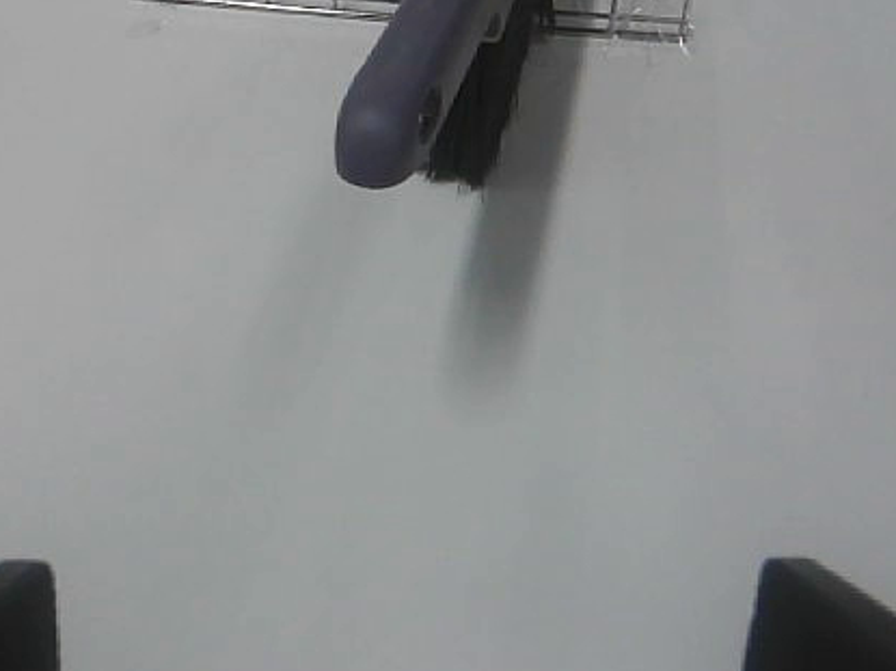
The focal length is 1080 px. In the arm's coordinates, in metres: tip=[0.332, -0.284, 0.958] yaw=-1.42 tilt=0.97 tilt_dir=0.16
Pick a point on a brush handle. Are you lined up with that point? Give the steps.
Brush handle: at (435, 37)
Spot straight below the gripper: below the image
Gap right in the image ≈ 0.013 m
Gap up in the image ≈ 0.240 m
Image right, in the arm's axes = (cos(yaw), sin(yaw)) = (cos(-1.42), sin(-1.42)) = (0.150, -0.989)
Image up, in the arm's axes = (-sin(yaw), cos(yaw)) = (0.989, 0.150)
Move = gap right * image right + gap up * image up = 0.013 * (0.150, -0.989) + 0.240 * (0.989, 0.150) = (0.239, 0.023) m
New position = tip + move = (0.332, -0.284) + (0.239, 0.023) = (0.571, -0.261) m
Distance to move = sqrt(0.239^2 + 0.023^2) = 0.240 m
Lined up (within 0.02 m)? 0.240 >= 0.02, so no
